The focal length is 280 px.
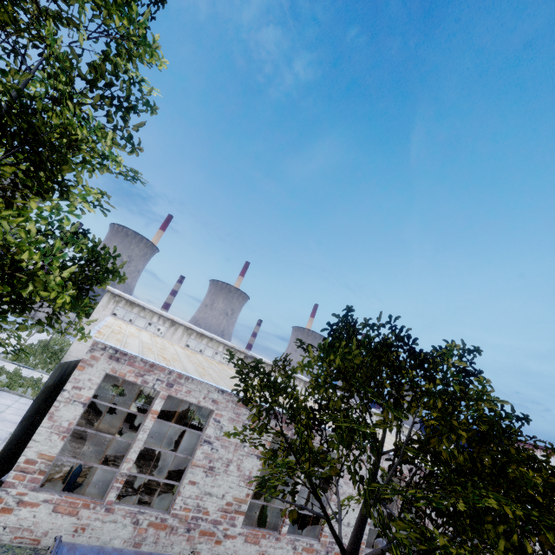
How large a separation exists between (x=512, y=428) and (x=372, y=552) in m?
3.79

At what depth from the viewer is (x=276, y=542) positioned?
10.0m

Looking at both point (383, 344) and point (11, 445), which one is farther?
point (11, 445)

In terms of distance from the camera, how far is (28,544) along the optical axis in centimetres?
698

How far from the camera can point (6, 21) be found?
4.39 meters

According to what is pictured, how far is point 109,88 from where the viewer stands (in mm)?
5242

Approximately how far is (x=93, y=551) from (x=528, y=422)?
1038cm

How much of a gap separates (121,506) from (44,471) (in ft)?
7.73

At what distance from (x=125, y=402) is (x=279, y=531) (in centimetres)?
1339

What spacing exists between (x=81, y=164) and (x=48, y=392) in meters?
8.29

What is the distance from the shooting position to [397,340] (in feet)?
16.1

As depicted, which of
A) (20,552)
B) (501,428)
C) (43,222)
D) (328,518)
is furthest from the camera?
(20,552)

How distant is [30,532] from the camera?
7.03 meters

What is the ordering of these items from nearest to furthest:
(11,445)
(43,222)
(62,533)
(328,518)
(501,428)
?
(43,222)
(501,428)
(328,518)
(62,533)
(11,445)

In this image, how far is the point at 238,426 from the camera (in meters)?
9.94

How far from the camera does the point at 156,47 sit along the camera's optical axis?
5.21 meters

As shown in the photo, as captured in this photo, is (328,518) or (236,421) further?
(236,421)

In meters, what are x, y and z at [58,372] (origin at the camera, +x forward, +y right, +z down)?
(8.84, -6.97, 3.02)

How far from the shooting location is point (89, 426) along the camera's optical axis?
15.4 meters

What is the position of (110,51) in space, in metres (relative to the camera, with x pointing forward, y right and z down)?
(5.29, -3.18, -4.31)

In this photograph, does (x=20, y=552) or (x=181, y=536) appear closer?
(x=20, y=552)

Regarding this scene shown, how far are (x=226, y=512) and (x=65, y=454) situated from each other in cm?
748

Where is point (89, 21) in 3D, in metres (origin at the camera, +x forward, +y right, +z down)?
(5.14, -3.48, -4.75)
